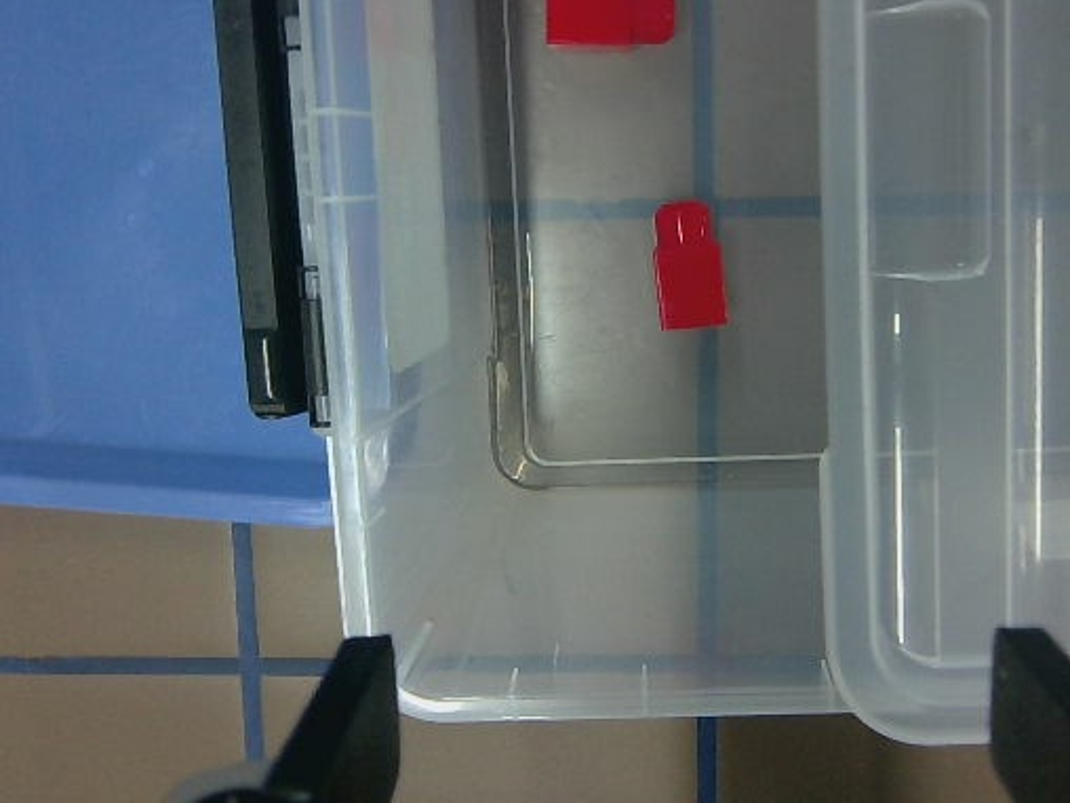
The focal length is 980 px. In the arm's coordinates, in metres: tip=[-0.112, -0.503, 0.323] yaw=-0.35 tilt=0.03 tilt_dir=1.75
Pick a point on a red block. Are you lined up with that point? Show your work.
Red block: at (687, 256)
Going straight down, the gripper lands at: (651, 358)
Gap right in the image ~ 0.017 m
Gap up in the image ~ 0.052 m
Image right, in the arm's axes = (cos(yaw), sin(yaw)) = (cos(-0.35), sin(-0.35)) = (0.939, -0.343)
Image up, in the arm's axes = (-sin(yaw), cos(yaw)) = (0.343, 0.939)
Move = gap right * image right + gap up * image up = 0.017 * (0.939, -0.343) + 0.052 * (0.343, 0.939) = (0.034, 0.043) m
Goal = tip + move = (-0.112, -0.503) + (0.034, 0.043) = (-0.078, -0.460) m
Distance to move = sqrt(0.034**2 + 0.043**2) = 0.055 m
Lined up (within 0.02 m)? 0.055 >= 0.02, so no
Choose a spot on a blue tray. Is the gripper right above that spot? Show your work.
Blue tray: at (89, 386)
Going straight down, the gripper lands at: (651, 358)
Gap right in the image ~ -0.283 m
Gap up in the image ~ -0.009 m
Image right, in the arm's axes = (cos(yaw), sin(yaw)) = (cos(-0.35), sin(-0.35)) = (0.939, -0.343)
Image up, in the arm's axes = (-sin(yaw), cos(yaw)) = (0.343, 0.939)
Move = gap right * image right + gap up * image up = -0.283 * (0.939, -0.343) + (-0.009) * (0.343, 0.939) = (-0.269, 0.089) m
Goal = tip + move = (-0.112, -0.503) + (-0.269, 0.089) = (-0.381, -0.414) m
Distance to move = sqrt((-0.269)**2 + 0.089**2) = 0.283 m
Lined up (within 0.02 m)? 0.283 >= 0.02, so no
